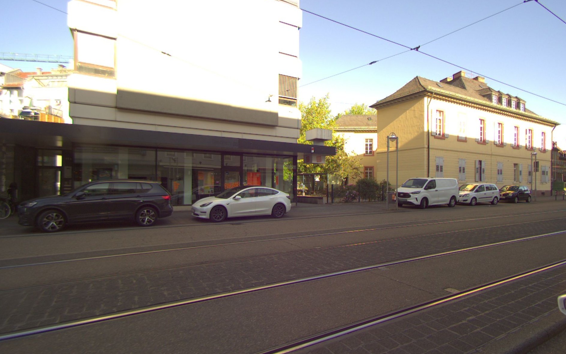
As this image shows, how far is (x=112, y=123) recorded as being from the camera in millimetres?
14184

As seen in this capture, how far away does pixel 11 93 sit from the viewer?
126 ft

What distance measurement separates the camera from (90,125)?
12091 millimetres

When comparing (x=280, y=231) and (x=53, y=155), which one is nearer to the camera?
(x=280, y=231)

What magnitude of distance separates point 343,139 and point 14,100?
4200cm

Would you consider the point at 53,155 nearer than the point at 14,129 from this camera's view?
No

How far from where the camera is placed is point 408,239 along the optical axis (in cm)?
711

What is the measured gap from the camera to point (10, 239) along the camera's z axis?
798cm

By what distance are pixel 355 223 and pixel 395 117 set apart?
20659mm

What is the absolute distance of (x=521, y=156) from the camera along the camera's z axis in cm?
3435

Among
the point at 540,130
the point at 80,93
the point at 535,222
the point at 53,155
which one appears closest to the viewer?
the point at 535,222

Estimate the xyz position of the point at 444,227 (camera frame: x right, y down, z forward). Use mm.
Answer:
(4997, 1490, 9095)

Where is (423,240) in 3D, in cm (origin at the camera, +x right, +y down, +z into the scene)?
(335, 144, 700)

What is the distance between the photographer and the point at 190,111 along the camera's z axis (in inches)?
618

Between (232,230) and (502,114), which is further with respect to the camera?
(502,114)

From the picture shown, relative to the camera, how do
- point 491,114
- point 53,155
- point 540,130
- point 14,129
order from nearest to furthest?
1. point 14,129
2. point 53,155
3. point 491,114
4. point 540,130

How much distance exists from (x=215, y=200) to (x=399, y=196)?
1241cm

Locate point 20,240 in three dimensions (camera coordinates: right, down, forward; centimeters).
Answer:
(-685, 159, 777)

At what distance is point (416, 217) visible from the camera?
502 inches

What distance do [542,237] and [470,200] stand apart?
1603 cm

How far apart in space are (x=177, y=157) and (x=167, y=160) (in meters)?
0.68

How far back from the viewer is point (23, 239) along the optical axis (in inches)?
314

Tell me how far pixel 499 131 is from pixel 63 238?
125 ft
